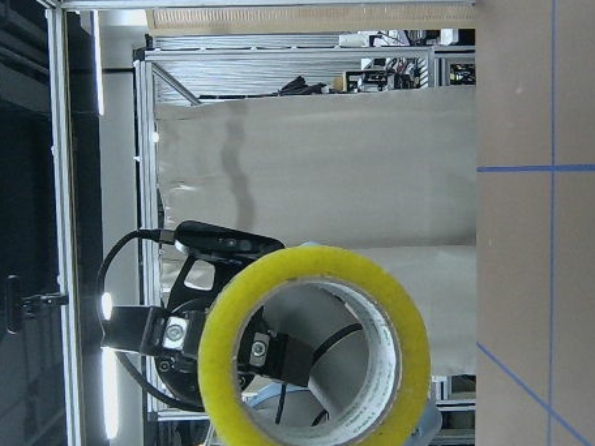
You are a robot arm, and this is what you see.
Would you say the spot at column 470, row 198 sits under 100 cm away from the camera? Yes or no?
no

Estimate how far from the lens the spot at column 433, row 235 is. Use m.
roughly 1.939 m

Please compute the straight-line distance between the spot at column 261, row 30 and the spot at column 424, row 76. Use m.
roughly 0.572 m

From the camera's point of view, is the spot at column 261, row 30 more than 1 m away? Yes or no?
yes

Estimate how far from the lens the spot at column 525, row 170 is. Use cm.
roughly 106.8 cm

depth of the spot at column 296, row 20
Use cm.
roughly 174.8 cm

